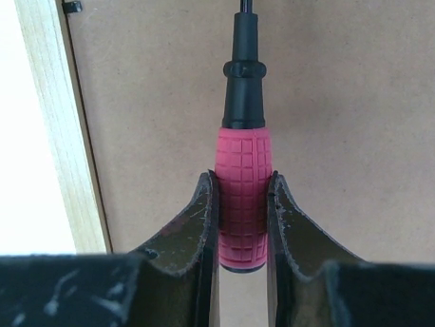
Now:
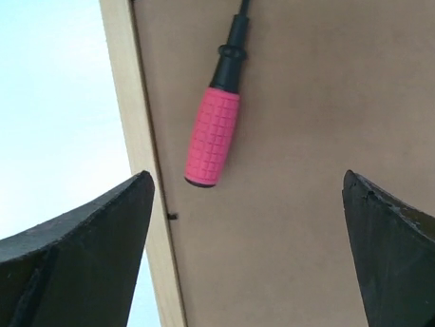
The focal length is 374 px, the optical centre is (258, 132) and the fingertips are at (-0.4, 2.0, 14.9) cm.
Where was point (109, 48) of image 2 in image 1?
[34, 74]
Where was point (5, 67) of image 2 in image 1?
out of view
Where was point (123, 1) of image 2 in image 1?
[53, 16]
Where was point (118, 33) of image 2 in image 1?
[44, 54]
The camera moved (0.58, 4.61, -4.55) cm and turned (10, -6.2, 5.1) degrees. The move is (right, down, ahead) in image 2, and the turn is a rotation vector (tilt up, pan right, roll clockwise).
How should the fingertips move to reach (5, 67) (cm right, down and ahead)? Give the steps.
Same point in image 1: out of view, so can't triangulate
Estimated depth ≈ 21.3 cm
Right of the camera ≈ -14.6 cm
Down from the camera ≈ -3.8 cm
From the fingertips = (right, down, depth) - fingertips = (-14.6, -3.8, 21.3) - (-0.4, 2.0, 14.9) = (-14.2, -5.8, 6.4) cm
If I closed now, would that point be between the fingertips? no
